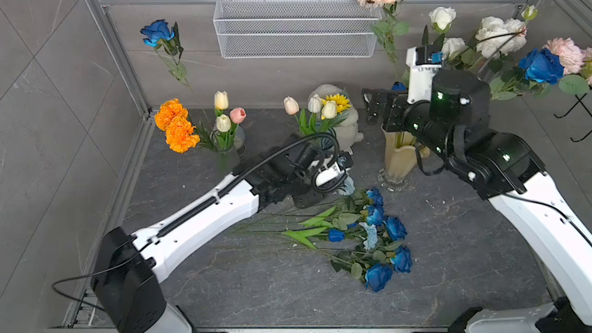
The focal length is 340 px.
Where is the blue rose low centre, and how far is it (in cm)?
(402, 260), 83.6 cm
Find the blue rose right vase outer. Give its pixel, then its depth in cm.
(540, 65), 61.0 cm
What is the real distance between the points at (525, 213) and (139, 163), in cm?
103.8
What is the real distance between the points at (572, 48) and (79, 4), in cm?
113.5
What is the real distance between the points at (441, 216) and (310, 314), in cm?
45.7
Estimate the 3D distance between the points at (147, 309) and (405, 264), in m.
0.612
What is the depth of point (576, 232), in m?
0.406
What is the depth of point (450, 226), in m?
0.945
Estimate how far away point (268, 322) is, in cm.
79.2
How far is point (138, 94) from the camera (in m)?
1.197
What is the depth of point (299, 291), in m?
0.837
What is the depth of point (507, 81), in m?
0.685
